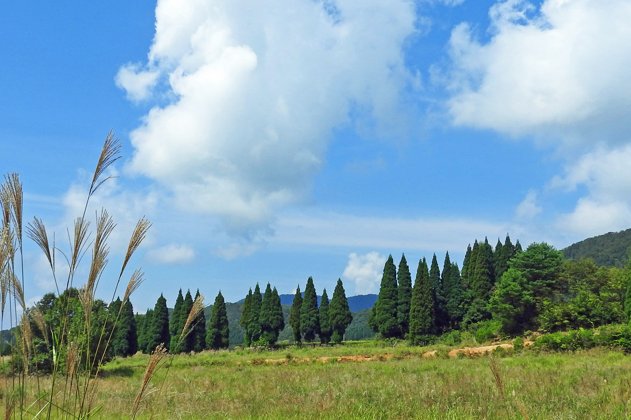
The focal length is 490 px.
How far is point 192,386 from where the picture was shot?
14.3 meters

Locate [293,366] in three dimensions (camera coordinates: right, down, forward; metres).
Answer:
(-1.05, 7.43, 22.69)

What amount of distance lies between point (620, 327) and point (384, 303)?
22248 mm

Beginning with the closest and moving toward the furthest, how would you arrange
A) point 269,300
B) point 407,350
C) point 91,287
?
point 91,287
point 407,350
point 269,300

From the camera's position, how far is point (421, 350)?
28.6 meters

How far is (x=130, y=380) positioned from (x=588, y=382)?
1494cm

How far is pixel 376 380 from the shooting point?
14.2 metres

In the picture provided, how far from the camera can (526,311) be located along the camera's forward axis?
3503 centimetres

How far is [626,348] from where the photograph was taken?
20.5m

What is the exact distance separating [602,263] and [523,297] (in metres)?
52.9

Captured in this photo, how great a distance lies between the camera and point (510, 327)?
3439 cm

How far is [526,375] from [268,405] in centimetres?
738

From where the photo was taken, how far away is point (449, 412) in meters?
7.57

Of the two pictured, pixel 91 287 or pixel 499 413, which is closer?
pixel 91 287

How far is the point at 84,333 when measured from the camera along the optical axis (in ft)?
7.75

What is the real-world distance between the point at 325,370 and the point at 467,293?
96.4 ft

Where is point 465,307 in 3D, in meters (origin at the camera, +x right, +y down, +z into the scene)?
(13.64, 9.04, 44.82)

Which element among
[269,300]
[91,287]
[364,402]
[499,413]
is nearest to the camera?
[91,287]

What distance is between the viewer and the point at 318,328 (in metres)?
47.0

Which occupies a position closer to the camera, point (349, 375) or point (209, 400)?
point (209, 400)

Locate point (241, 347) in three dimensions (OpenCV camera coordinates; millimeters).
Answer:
(-6707, 12644, 43622)

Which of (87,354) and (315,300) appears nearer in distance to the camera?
(87,354)

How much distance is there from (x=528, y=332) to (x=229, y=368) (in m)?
21.0
